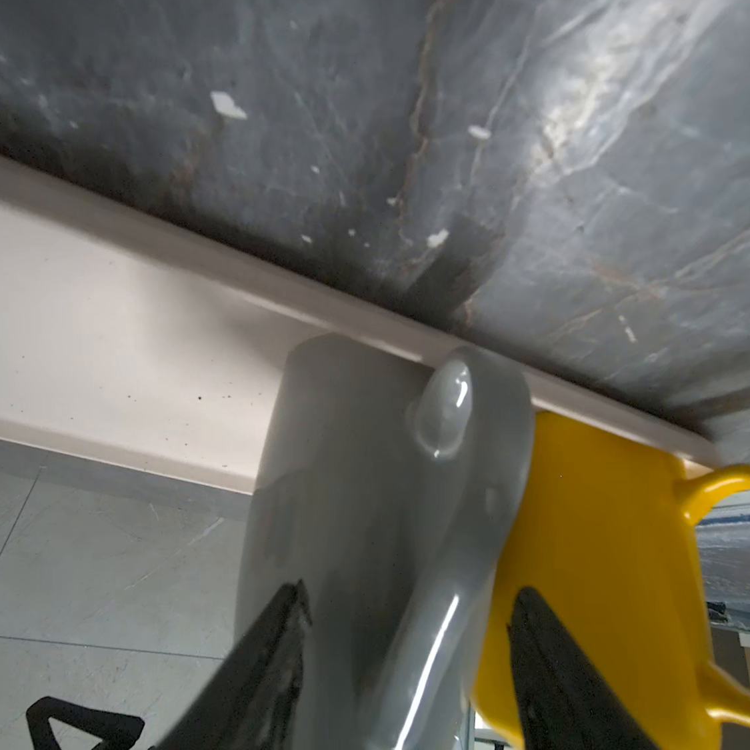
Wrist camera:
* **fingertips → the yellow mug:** 78 mm
